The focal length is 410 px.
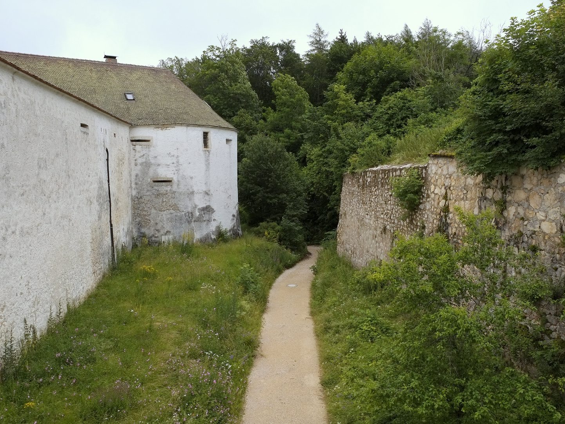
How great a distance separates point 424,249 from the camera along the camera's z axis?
167 inches

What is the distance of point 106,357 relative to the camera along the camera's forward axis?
7195 mm

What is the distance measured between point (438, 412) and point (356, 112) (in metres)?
17.7

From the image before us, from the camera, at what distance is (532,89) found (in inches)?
188

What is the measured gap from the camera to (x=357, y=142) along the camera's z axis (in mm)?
16241

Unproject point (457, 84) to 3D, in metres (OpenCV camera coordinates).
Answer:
(7.23, -5.28, 17.12)

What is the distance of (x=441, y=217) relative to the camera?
25.4 ft

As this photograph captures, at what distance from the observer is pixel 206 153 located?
57.3ft

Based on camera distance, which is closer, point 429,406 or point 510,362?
point 429,406

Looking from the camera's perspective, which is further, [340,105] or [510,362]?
[340,105]

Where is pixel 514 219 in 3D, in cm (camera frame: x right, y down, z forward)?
(301, 10, 540)

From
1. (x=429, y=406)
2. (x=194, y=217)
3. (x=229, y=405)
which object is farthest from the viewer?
(x=194, y=217)

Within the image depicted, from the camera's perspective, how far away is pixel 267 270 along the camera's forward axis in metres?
15.6

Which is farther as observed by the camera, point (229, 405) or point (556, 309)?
point (229, 405)

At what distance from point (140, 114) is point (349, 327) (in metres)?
12.6

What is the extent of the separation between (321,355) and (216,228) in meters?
10.7

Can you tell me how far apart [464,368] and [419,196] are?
537 cm

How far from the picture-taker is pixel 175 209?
55.2 feet

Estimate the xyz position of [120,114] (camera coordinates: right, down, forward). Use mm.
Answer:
(-6477, -3887, 16281)

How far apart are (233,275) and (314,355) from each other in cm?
532

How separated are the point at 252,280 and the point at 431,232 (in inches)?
248

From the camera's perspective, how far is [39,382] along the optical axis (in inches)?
244

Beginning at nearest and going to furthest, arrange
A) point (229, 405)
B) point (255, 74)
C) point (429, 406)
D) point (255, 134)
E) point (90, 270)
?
point (429, 406)
point (229, 405)
point (90, 270)
point (255, 134)
point (255, 74)
